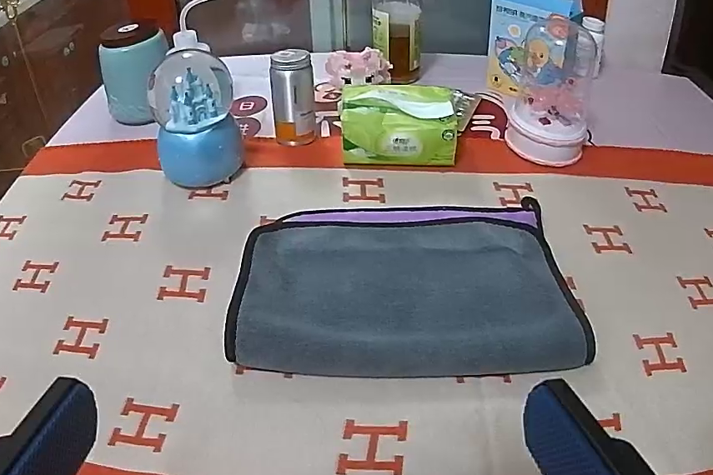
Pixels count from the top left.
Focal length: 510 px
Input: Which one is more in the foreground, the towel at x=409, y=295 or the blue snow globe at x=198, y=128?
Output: The towel
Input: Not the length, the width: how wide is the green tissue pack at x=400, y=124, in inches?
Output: Around 5.2 in
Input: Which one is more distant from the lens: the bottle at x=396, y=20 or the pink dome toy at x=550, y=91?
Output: The bottle
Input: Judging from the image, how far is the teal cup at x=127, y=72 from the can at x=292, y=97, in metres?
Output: Around 0.251 m
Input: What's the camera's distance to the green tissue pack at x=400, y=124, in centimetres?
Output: Around 56.1 cm
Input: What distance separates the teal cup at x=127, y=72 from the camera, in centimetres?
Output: Around 66.7 cm
